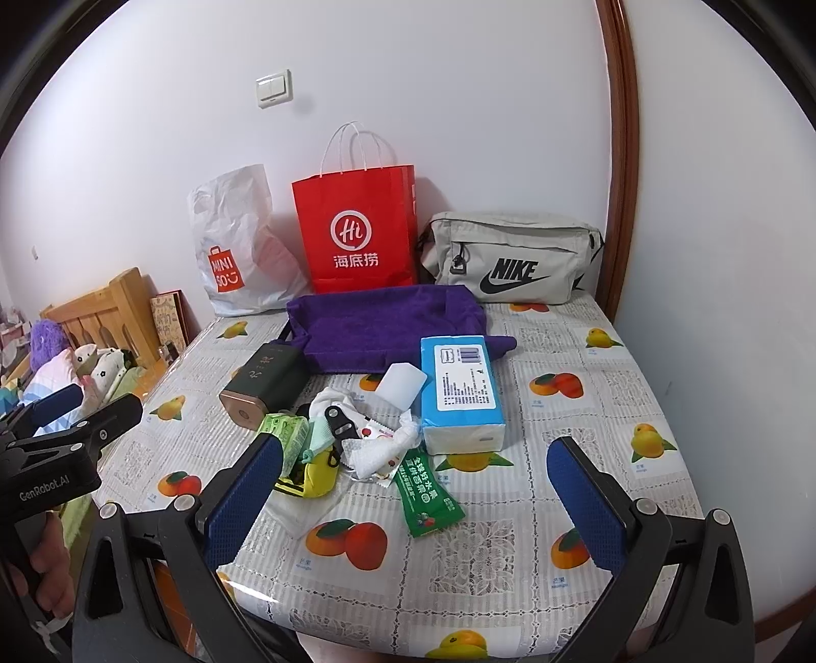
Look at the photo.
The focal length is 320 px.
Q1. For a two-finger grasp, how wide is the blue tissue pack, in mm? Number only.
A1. 86

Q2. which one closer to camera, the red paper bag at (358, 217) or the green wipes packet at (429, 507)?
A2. green wipes packet

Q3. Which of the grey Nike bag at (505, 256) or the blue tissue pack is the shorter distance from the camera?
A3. blue tissue pack

